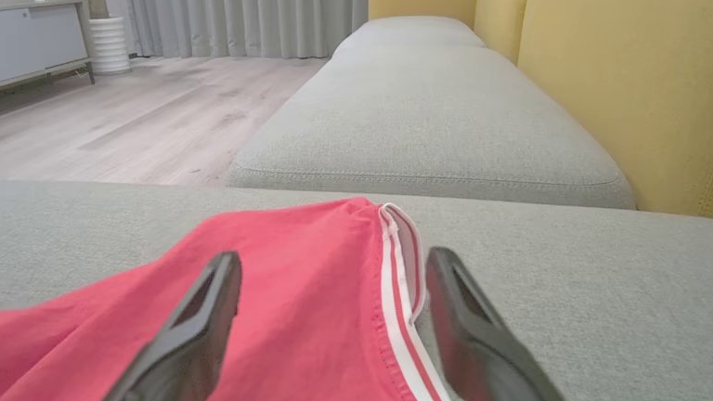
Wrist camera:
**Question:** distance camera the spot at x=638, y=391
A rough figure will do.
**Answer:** 22 cm

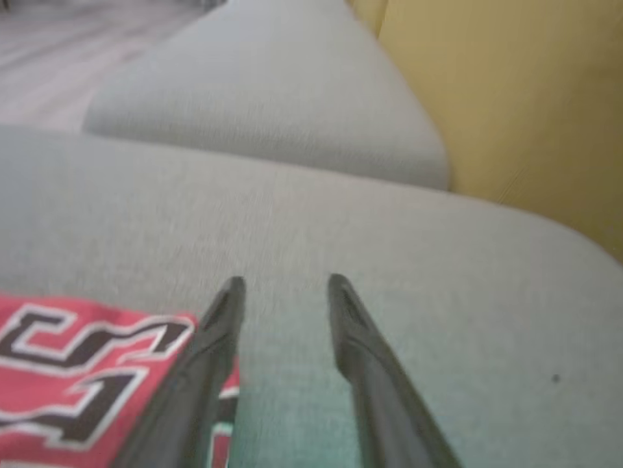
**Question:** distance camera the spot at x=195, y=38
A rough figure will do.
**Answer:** 60 cm

